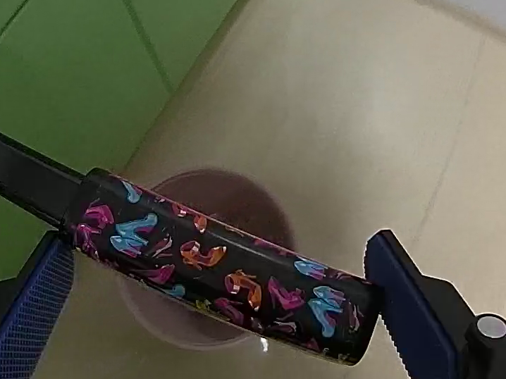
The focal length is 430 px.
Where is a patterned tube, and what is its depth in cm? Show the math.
Position in the image: (252, 283)
Edges: (202, 311), (236, 229)
Size in pixels = √((236 - 202)² + (311 - 229)²) = 89 px
Actual size ≈ 2.1 cm
Depth = focal length · actual size / size in pixels = 430 · 2.1 / 89 = 10.1 cm
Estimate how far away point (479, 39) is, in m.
0.735
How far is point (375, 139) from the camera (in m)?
0.687
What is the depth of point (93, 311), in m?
0.630
